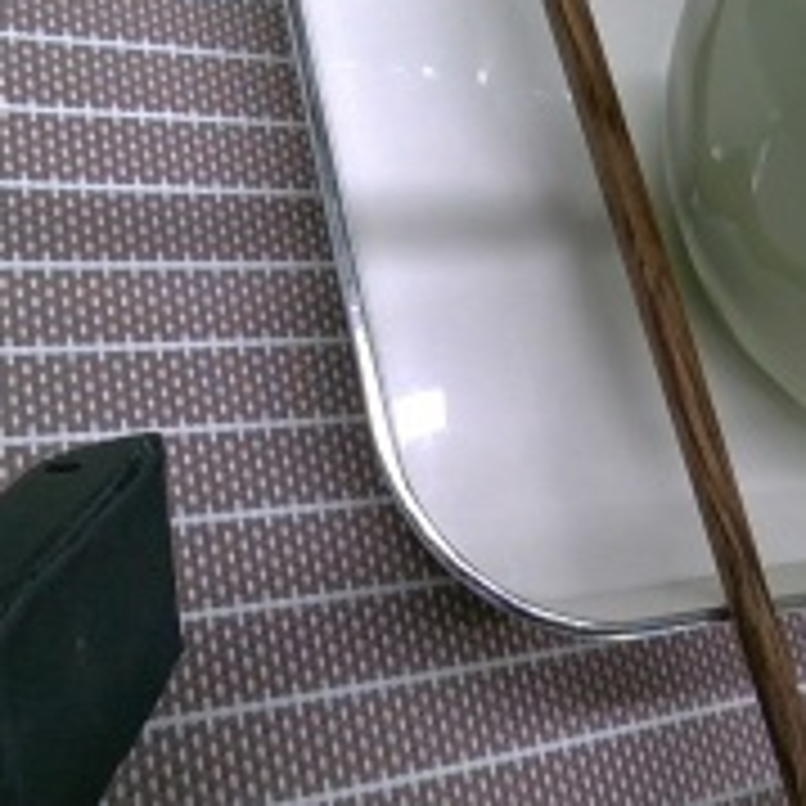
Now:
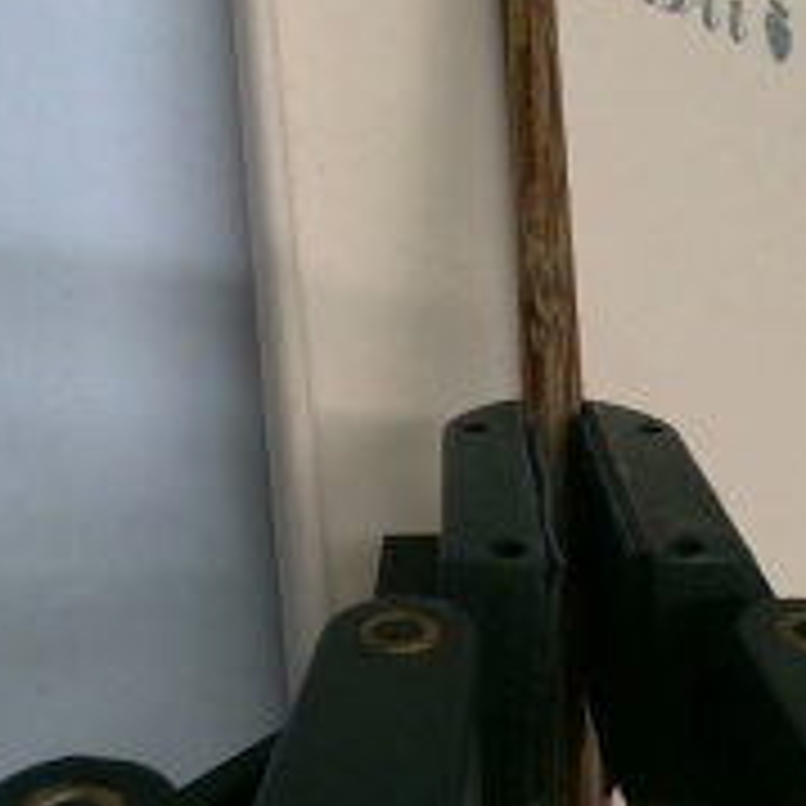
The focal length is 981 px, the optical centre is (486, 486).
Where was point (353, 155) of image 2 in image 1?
out of view
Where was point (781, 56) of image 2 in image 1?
out of view
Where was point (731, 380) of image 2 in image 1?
out of view
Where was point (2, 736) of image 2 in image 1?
out of view
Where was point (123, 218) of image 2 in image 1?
out of view
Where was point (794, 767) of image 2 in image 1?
on the gripper
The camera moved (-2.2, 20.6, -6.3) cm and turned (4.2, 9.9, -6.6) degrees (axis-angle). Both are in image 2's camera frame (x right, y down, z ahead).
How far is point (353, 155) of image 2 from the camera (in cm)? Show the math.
Match in image 1: out of view, so can't triangulate
Depth ~ 12.9 cm
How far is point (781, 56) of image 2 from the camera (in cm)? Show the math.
Match in image 1: out of view, so can't triangulate
Depth ~ 20.4 cm
